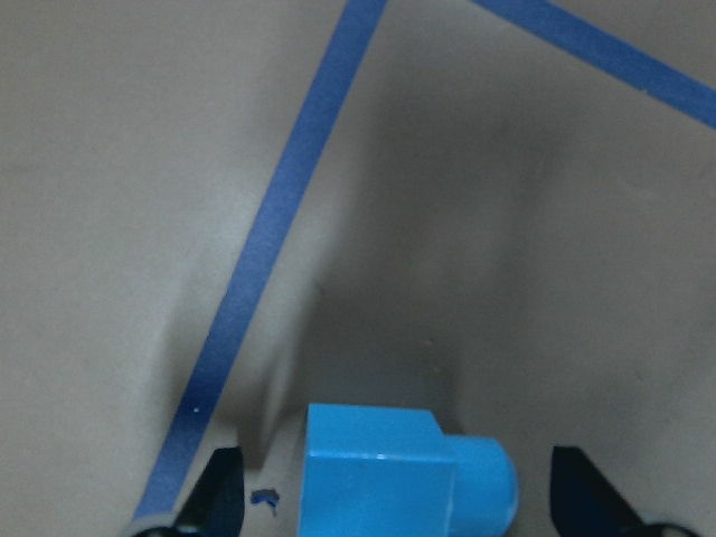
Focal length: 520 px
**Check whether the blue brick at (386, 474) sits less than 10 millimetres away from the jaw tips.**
no

